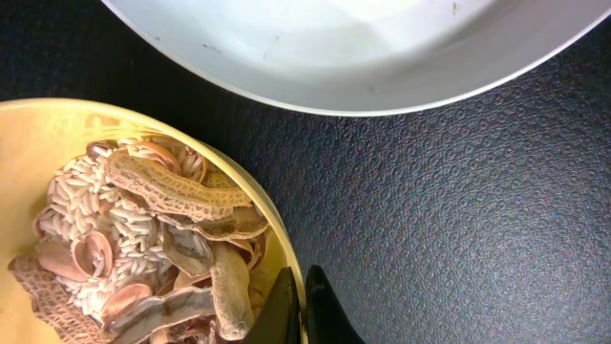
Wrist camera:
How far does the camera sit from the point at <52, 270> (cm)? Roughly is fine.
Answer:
11 cm
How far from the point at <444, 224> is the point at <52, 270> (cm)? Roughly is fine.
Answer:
15 cm
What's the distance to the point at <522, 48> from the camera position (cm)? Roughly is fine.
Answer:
10 cm
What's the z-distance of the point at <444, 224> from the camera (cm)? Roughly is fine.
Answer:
12 cm
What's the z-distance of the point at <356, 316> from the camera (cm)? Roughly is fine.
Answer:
13 cm
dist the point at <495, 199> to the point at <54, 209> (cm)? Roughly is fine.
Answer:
16 cm
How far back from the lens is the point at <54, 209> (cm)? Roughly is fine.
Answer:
11 cm
